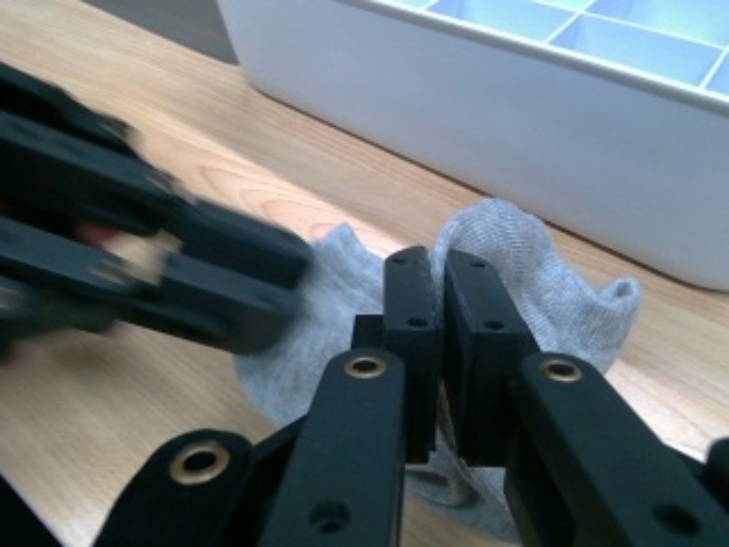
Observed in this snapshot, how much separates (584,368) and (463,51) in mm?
140

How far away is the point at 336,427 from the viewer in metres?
0.06

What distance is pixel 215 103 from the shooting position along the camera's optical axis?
0.29m

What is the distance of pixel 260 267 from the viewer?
132mm

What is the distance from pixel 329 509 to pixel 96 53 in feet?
1.26

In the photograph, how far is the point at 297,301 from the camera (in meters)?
0.12

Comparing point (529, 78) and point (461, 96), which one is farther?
point (461, 96)

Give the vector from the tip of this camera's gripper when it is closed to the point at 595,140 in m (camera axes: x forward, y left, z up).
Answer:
(0.053, -0.064, 0.052)

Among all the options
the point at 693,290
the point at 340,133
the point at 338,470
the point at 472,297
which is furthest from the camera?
the point at 340,133

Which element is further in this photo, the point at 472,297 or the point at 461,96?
the point at 461,96

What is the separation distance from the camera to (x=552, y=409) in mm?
62

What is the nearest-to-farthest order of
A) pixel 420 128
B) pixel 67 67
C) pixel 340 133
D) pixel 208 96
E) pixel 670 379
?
pixel 670 379 < pixel 420 128 < pixel 340 133 < pixel 208 96 < pixel 67 67

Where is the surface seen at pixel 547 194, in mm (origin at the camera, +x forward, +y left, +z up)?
(196, -74, 32)

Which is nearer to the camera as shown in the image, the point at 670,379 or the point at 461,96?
the point at 670,379

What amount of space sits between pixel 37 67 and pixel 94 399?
270 mm

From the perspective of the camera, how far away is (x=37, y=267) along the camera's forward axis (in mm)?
108

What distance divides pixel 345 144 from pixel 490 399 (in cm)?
20.0

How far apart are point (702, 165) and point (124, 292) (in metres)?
0.17

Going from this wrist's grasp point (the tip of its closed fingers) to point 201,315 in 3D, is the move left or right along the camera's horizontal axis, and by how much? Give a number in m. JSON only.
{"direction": "left", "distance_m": 0.053}

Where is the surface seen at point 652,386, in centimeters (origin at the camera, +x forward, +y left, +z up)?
(16.1, -9.7, -3.8)

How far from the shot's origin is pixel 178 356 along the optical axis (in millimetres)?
186

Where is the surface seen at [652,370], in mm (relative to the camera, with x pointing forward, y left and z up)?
(164, -99, -33)

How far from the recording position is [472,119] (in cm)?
19.6

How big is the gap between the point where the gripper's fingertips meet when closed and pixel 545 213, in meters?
0.12

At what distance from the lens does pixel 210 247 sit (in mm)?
139

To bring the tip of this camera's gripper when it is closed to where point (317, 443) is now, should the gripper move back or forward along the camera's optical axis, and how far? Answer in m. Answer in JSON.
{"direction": "back", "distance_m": 0.055}

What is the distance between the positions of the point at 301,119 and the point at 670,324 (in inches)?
8.07
